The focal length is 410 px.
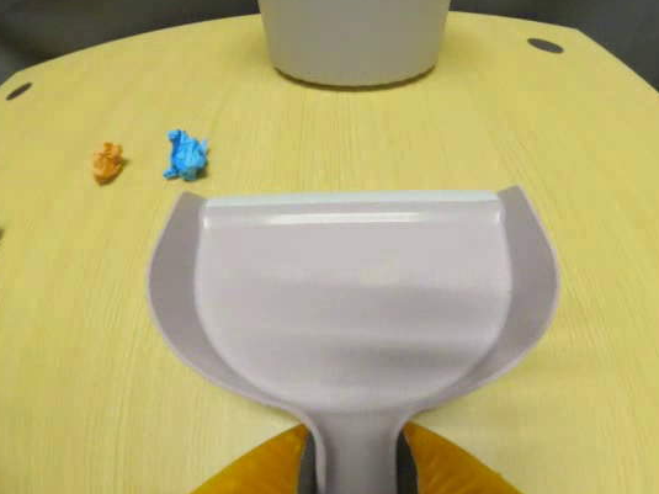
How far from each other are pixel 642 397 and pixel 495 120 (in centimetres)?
29.5

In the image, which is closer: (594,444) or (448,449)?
(448,449)

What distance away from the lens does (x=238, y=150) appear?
32.7 centimetres

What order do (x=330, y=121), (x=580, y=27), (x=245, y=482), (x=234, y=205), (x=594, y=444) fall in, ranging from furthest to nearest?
(x=580, y=27), (x=330, y=121), (x=234, y=205), (x=594, y=444), (x=245, y=482)

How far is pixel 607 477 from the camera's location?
0.15m

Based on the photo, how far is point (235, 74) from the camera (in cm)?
42.2

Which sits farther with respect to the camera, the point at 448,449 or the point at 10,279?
the point at 10,279

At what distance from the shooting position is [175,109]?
38.2 centimetres

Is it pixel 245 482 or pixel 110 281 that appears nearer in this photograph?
pixel 245 482

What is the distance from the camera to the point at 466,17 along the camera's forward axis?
0.53 meters

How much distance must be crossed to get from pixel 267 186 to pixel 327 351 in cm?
15.9

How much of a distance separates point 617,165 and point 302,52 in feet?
1.06

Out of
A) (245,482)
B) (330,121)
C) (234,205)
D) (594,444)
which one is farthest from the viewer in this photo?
(330,121)

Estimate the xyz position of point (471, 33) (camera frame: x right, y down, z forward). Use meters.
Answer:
(0.196, -0.353, 0.486)

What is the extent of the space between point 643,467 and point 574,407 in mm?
69

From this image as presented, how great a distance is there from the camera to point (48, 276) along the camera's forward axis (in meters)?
0.25

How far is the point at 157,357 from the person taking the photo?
8.39 inches

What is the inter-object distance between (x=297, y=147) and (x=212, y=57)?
265 millimetres

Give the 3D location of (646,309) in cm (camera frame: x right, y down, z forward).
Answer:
(21.4, 4.3, 21.0)

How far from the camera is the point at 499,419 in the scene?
17.8 centimetres

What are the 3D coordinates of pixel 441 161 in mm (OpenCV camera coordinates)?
(88, -78, 307)

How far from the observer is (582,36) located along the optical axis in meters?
0.53

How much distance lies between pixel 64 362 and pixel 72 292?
0.06 m
